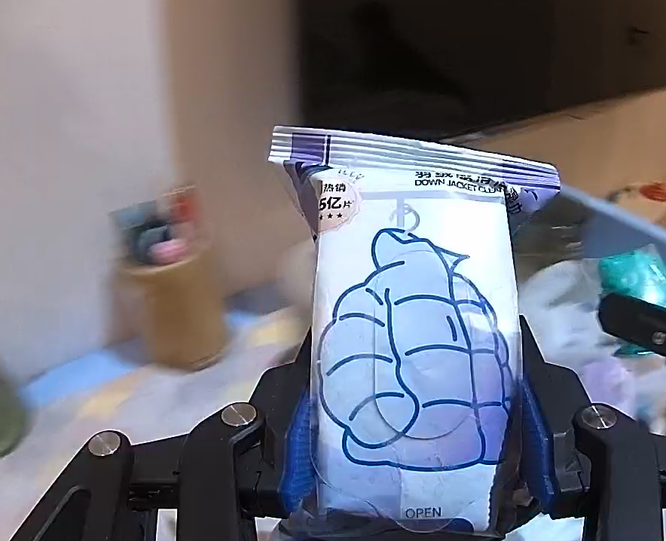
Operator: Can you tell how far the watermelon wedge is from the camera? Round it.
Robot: not in view
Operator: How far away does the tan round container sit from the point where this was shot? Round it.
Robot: approx. 38cm
